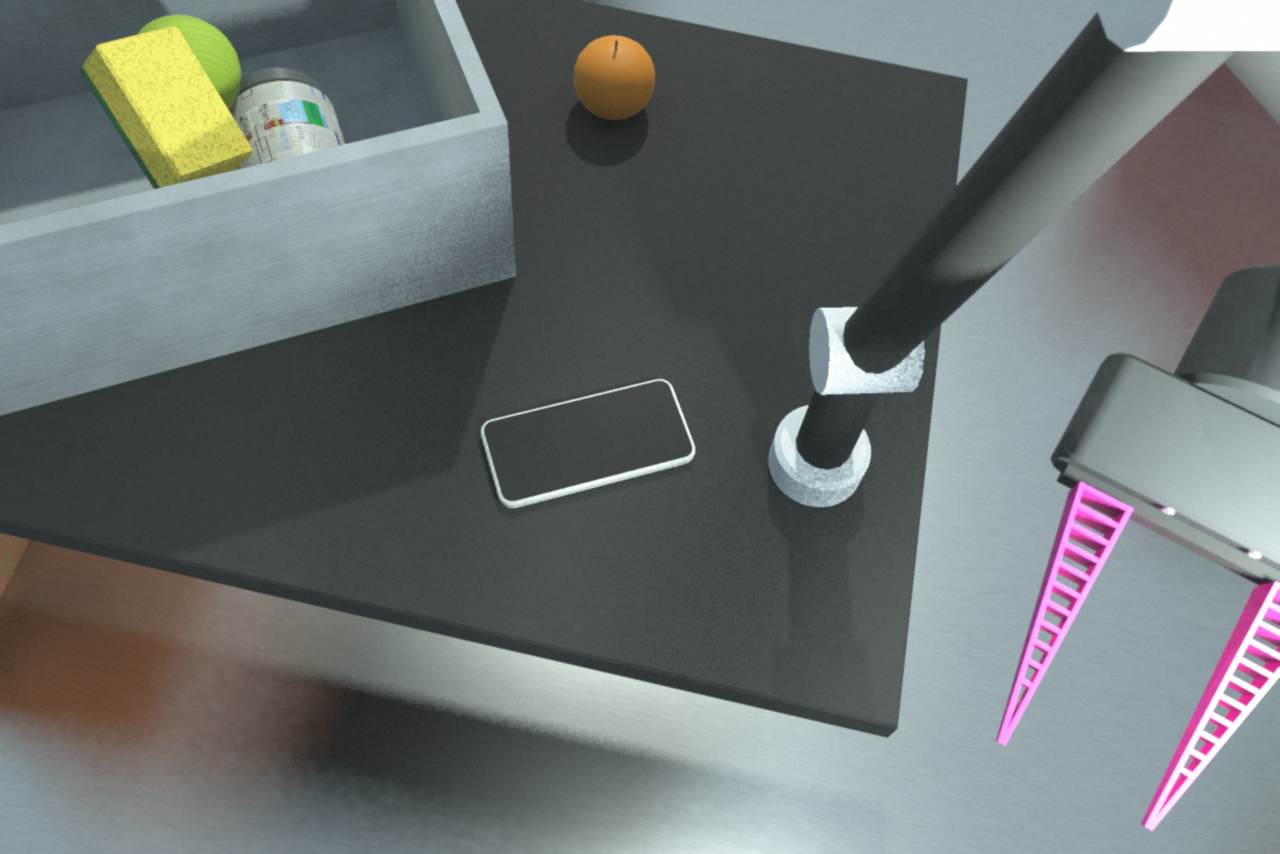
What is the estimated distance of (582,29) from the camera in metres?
1.04

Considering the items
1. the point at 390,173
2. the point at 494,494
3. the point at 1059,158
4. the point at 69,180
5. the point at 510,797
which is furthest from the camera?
the point at 510,797

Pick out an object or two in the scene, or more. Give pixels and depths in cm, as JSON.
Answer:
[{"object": "sponge", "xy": [165, 107], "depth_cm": 76.0}]

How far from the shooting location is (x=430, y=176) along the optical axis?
77.2cm

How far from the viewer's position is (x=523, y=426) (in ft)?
2.73

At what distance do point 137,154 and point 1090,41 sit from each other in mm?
625

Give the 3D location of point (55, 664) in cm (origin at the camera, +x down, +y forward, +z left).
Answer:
(30.1, 147.1, 74.2)

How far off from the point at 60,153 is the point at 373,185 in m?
0.34

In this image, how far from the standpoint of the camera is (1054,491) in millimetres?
1677

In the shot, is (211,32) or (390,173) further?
(211,32)

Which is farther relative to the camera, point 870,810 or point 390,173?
point 870,810

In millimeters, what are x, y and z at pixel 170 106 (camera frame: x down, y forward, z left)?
(-211, 762, 309)

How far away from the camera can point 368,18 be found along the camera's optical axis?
3.285 ft

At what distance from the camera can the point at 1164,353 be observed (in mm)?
1804

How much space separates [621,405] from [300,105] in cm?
32.7

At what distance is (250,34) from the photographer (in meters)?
0.97

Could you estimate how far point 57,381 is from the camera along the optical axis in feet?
2.66

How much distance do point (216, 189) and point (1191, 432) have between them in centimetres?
56.4
